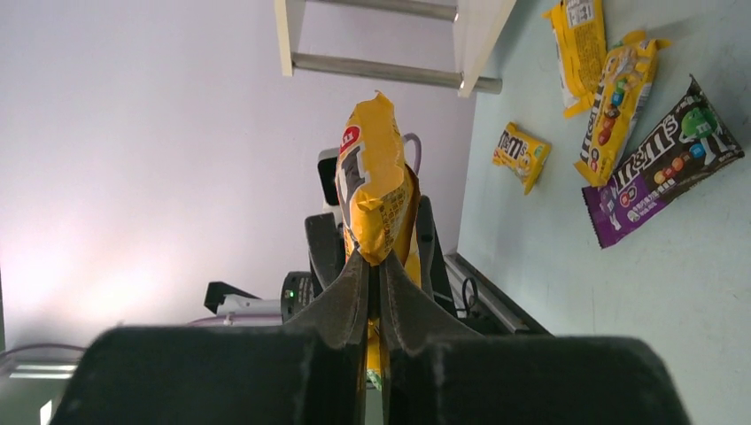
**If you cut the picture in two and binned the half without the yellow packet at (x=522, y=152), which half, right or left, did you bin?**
Left

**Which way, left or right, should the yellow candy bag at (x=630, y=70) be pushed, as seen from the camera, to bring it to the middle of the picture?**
Left

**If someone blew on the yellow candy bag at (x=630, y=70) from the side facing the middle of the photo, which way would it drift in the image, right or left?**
Right

